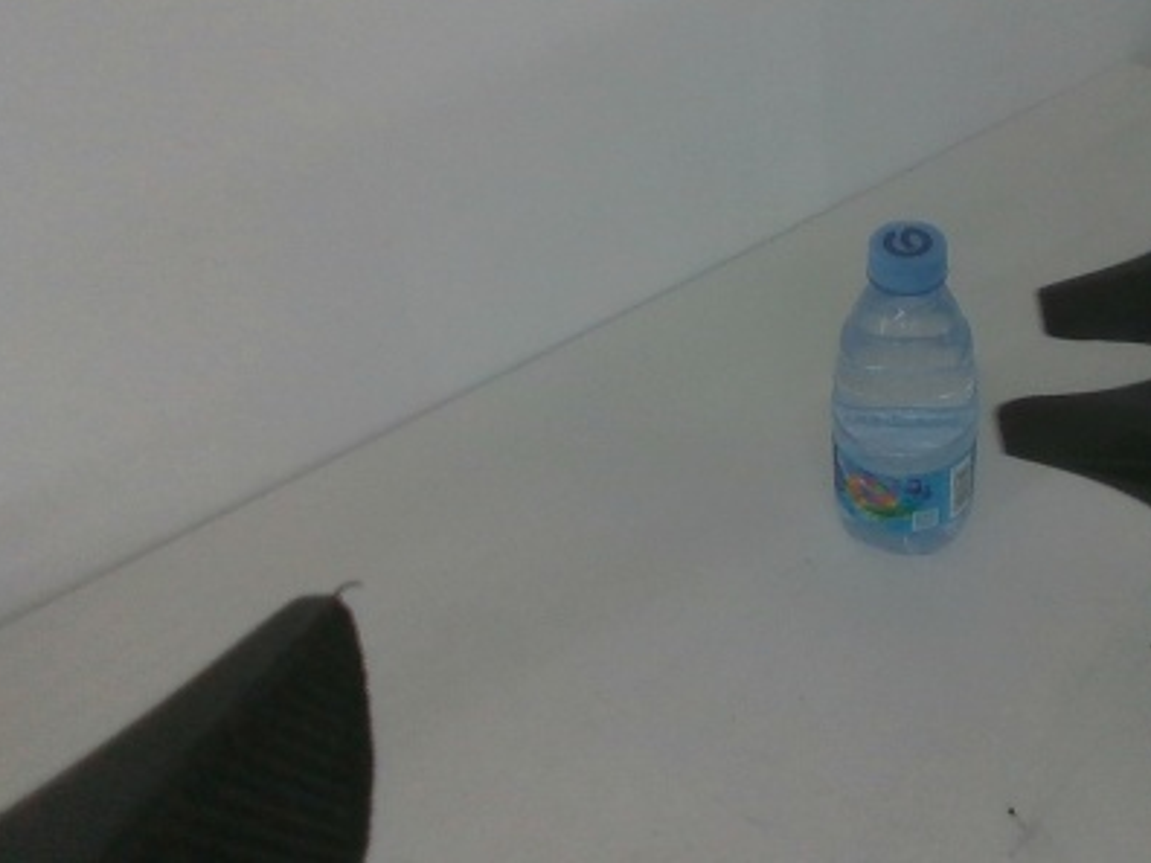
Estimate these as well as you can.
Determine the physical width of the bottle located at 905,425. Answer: Roughly 2.4 in.
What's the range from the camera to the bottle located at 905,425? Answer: Roughly 21.1 in.
